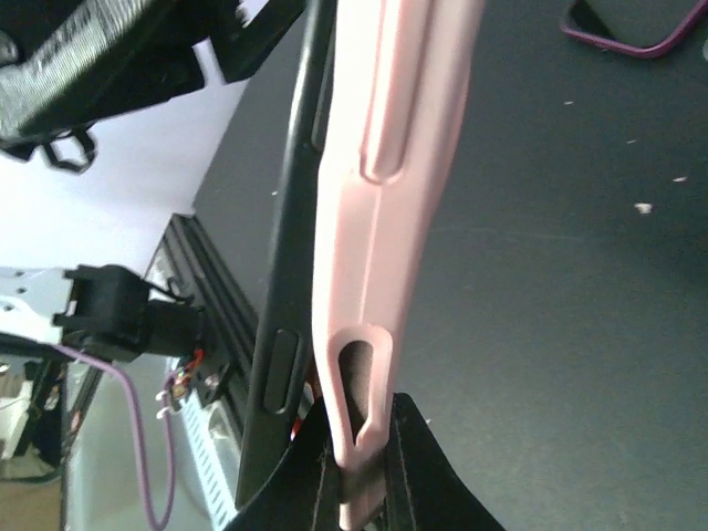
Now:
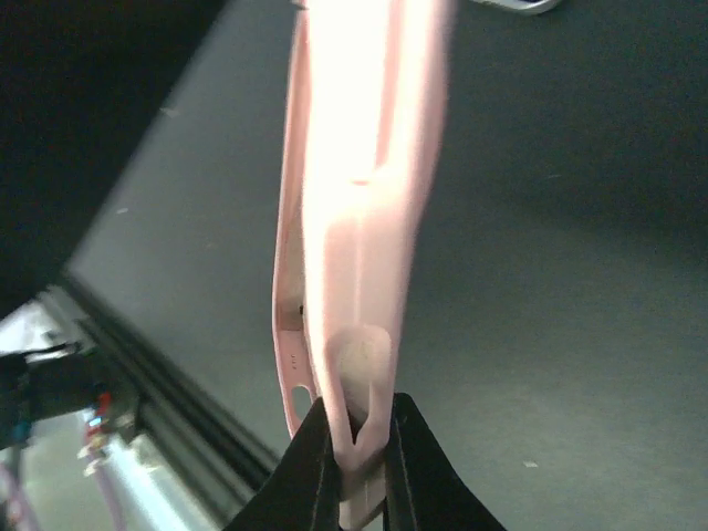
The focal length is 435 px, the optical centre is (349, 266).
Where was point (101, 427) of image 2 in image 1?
[185, 379]
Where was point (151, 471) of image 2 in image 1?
[217, 438]
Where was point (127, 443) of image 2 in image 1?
[204, 403]
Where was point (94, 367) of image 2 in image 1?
[198, 324]
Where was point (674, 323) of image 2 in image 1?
out of view
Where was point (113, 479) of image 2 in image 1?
[177, 430]
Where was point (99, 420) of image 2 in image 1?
[184, 372]
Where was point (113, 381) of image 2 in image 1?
[211, 342]
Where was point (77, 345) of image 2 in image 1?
[191, 299]
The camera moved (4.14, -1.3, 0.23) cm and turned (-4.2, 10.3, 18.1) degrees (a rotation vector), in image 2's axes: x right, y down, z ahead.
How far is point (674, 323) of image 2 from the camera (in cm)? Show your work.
Match in image 1: out of view, so can't triangulate
Depth by eye ≈ 15.1 cm
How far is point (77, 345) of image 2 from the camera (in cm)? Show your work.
Match in image 1: (191, 299)
Lens distortion: small
With the camera's turn undone = (191, 299) rotated by (4.2, -10.3, -18.1) degrees = (113, 333)
Shift in x = 113 - 77 = 36 px
Pixels from centre = 113 - 349 = -236 px
Depth = (focal length * move right - pixels from centre * move ahead) / shift = (435 * 4.14 - (-236) * 0.23) / 36 = (1800.9 - (-54.28)) / 36 = 1855.18 / 36 = 51.5 cm
